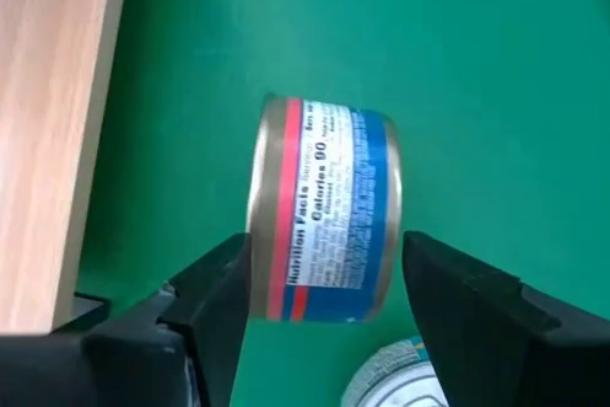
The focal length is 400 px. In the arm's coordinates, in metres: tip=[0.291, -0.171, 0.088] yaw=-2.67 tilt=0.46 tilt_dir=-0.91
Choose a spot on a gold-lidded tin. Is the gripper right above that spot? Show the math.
Gold-lidded tin: pixel (324, 212)
Spot straight below the gripper: (322, 252)
Offset right in the picture ≈ 0.001 m
Offset up in the picture ≈ 0.012 m
Picture right, in the arm's axes = (cos(yaw), sin(yaw)) = (cos(-2.67), sin(-2.67)) = (-0.891, -0.454)
Picture up, in the arm's axes = (-sin(yaw), cos(yaw)) = (0.454, -0.891)
Move = offset right × picture right + offset up × picture up = 0.001 × (-0.891, -0.454) + 0.012 × (0.454, -0.891) = (0.005, -0.011) m
Goal = tip + move = (0.291, -0.171) + (0.005, -0.011) = (0.296, -0.182) m
Length of the move = √(0.005² + (-0.011)²) = 0.012 m
Lined up (within 0.02 m)? 0.012 < 0.02, so yes
